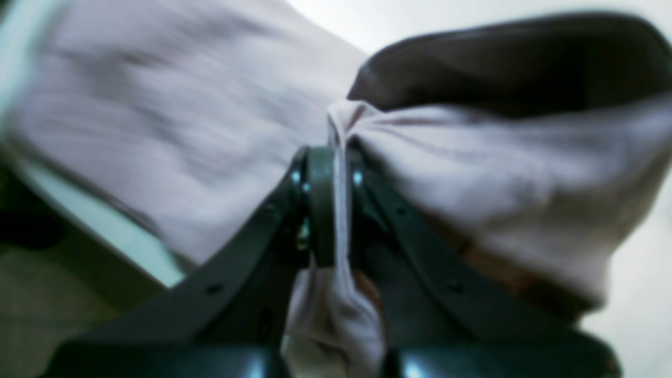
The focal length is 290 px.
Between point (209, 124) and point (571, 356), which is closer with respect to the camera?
point (571, 356)

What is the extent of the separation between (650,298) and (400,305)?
28.8 cm

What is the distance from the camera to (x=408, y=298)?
6.7cm

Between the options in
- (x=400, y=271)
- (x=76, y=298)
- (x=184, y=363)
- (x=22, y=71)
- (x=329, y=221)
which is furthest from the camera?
(x=76, y=298)

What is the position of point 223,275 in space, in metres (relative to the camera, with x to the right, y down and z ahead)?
(-0.024, 0.018, 0.061)

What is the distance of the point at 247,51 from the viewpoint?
19.8 cm

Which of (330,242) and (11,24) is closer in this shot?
(330,242)

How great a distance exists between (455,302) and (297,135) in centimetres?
15.7

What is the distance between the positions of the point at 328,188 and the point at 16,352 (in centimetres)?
133.9

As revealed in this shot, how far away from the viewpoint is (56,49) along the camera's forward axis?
7.45 inches

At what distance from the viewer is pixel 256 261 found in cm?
6.5

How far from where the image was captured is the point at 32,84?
183mm

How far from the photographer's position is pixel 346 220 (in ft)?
0.315

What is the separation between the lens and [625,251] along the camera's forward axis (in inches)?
9.00

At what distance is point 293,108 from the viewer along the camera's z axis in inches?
7.68

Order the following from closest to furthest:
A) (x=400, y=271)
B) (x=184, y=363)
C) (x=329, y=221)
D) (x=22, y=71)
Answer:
1. (x=184, y=363)
2. (x=400, y=271)
3. (x=329, y=221)
4. (x=22, y=71)

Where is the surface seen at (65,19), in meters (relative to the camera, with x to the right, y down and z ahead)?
(-0.188, -0.118, 0.196)

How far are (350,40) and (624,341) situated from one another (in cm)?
31.5

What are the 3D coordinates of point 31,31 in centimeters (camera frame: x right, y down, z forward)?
(-20.9, -10.8, 19.2)

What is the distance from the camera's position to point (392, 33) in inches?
8.76

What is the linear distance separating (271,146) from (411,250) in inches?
5.61

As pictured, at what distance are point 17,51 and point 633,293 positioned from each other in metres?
0.486
